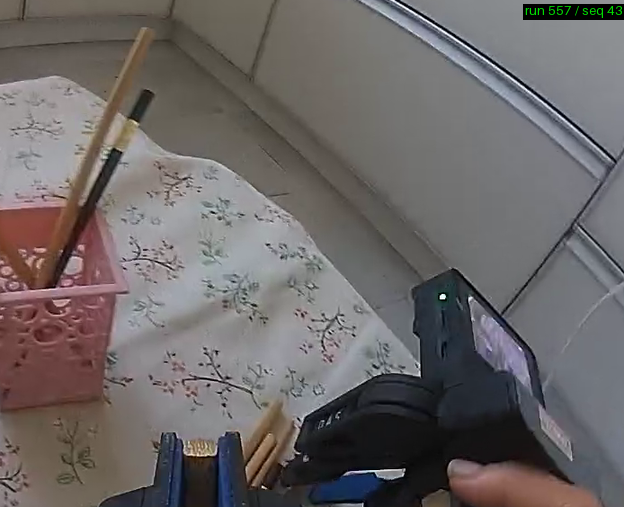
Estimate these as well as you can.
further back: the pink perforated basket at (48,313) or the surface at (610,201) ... The surface at (610,201)
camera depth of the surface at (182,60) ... 1.363 m
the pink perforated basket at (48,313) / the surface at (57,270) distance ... 0.046 m
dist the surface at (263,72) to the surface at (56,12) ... 0.536 m
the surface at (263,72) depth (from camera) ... 1.161 m
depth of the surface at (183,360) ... 0.363 m
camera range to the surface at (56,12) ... 1.153 m
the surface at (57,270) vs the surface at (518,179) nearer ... The surface at (57,270)
